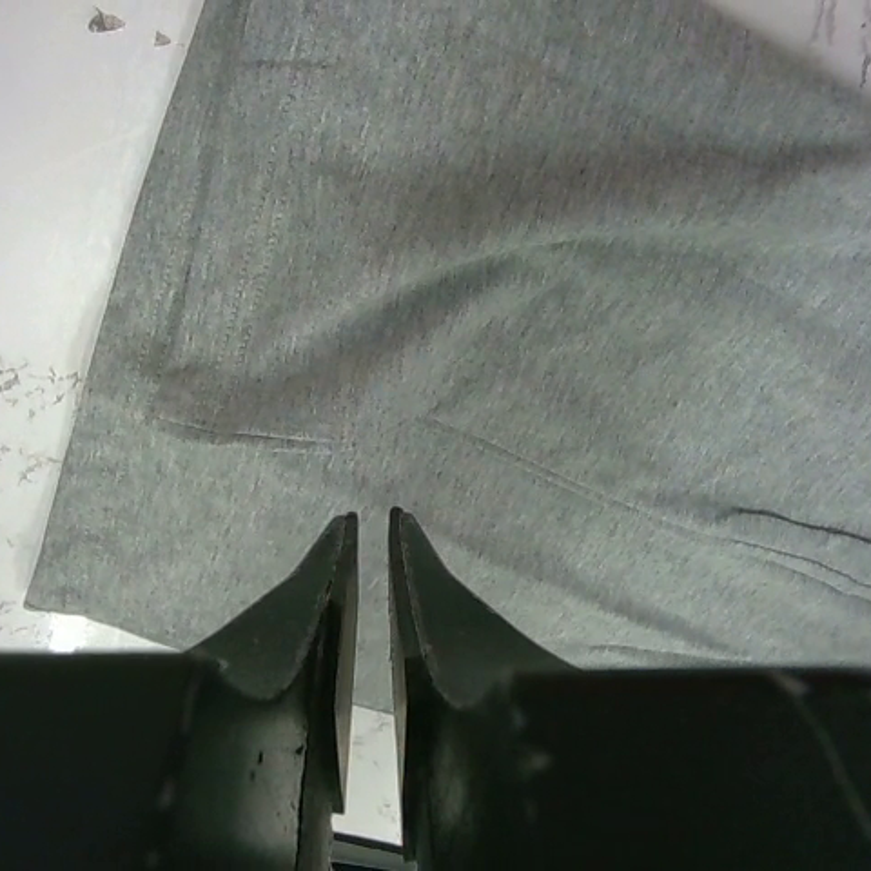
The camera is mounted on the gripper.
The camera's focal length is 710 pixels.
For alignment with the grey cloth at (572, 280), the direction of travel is right.
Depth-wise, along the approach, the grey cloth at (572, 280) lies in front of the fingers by 10.0 centimetres.
